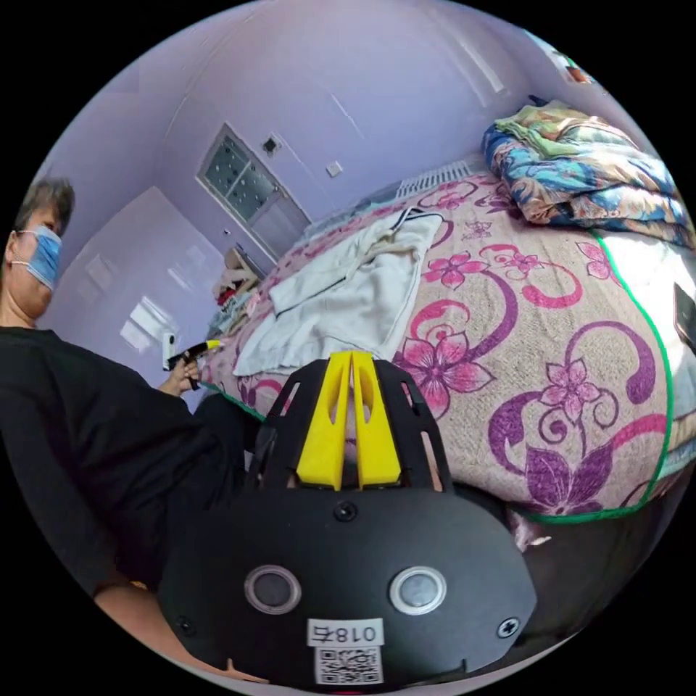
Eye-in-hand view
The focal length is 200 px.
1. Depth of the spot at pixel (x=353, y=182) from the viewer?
1.18 m
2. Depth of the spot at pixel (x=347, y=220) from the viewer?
1.01 m
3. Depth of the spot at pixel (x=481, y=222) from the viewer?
0.36 m
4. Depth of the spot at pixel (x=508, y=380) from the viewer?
0.18 m
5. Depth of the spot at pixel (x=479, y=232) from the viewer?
0.35 m
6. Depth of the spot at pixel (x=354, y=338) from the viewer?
0.34 m
